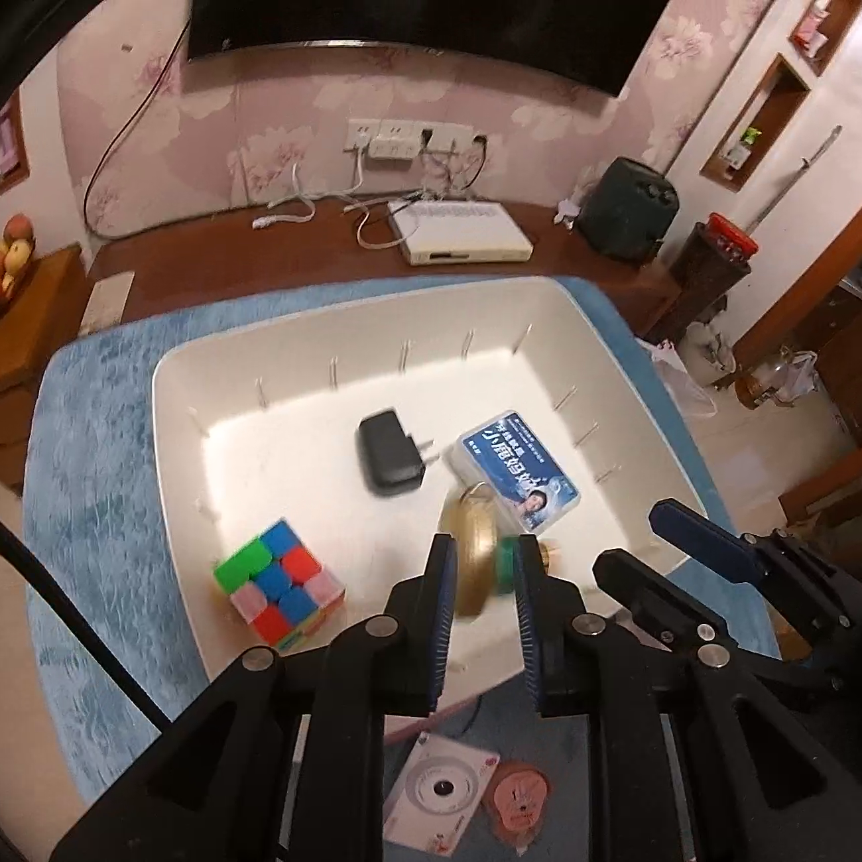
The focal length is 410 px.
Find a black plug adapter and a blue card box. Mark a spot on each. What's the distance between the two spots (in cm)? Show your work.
Black plug adapter: pixel (392, 461), depth: about 25.6 cm
Blue card box: pixel (521, 471), depth: about 27.7 cm
Gap across the image: about 8.4 cm
Depth gap = 27.7 - 25.6 = 2.1 cm
Distance = sqrt(gap across the image^2 + depth gap^2) = sqrt(8.4^2 + 2.1^2) = 8.7 cm
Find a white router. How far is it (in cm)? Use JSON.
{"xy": [458, 229], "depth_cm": 88.2}
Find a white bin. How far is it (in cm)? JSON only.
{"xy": [183, 372], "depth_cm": 20.7}
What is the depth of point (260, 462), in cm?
24.9
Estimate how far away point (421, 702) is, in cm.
6.5
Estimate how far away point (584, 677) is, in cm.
6.8
